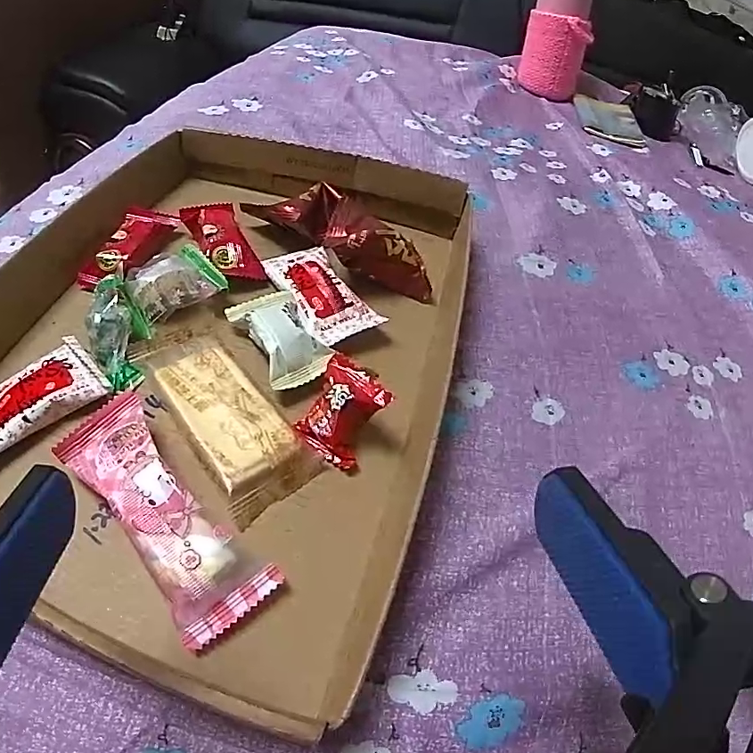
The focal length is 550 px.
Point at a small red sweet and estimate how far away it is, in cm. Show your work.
Position in the image: (343, 411)
Edges: (320, 457), (367, 371)
Apparent size = √((367 − 320)² + (457 − 371)²) = 98 px
Actual size ≈ 4.0 cm
Depth = focal length × actual size ÷ apparent size = 550 × 4.0 ÷ 98 = 22.4 cm
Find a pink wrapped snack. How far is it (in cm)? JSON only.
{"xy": [169, 527], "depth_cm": 17.0}
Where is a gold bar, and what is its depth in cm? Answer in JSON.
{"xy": [227, 420], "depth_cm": 21.6}
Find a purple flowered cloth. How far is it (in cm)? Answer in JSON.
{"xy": [713, 353], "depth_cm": 28.4}
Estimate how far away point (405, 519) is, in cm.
16.9
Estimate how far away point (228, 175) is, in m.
0.372
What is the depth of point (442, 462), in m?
0.223
